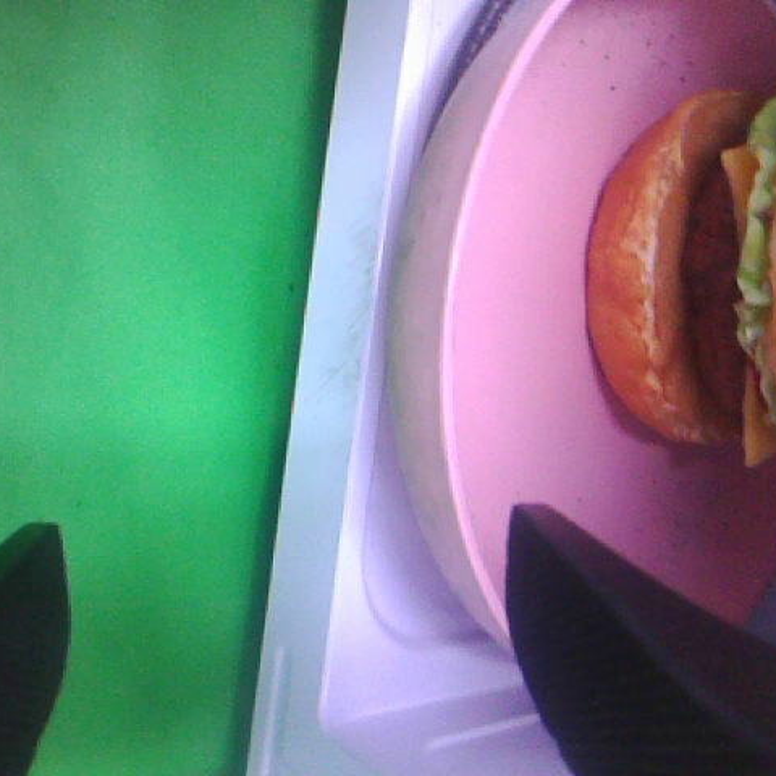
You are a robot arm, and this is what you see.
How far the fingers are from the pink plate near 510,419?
119 millimetres
